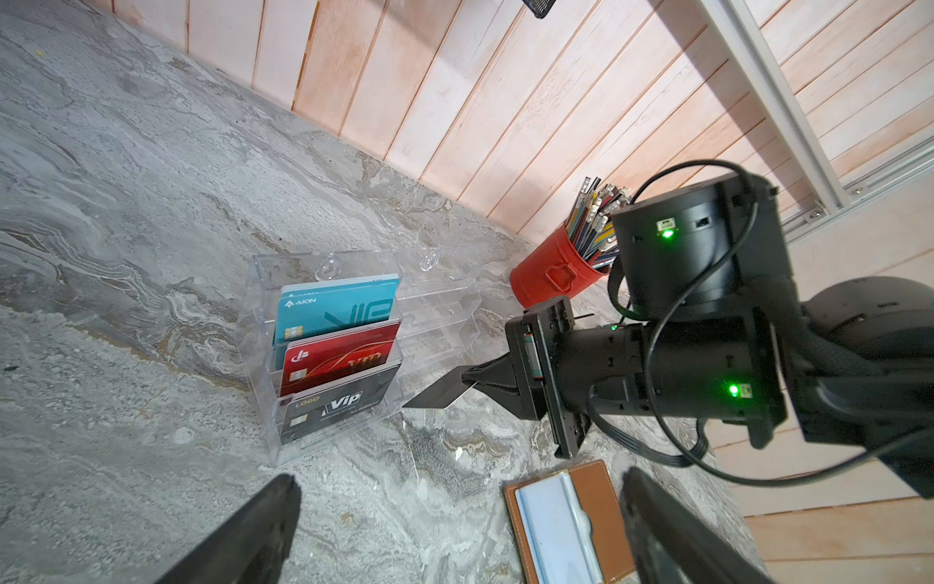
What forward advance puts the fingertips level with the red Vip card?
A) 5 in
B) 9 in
A
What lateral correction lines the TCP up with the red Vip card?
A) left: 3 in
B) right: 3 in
A
